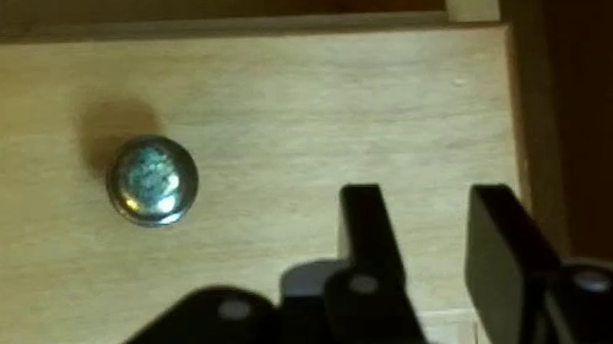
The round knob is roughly 2.2 cm across.
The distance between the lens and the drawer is 23.5 cm.
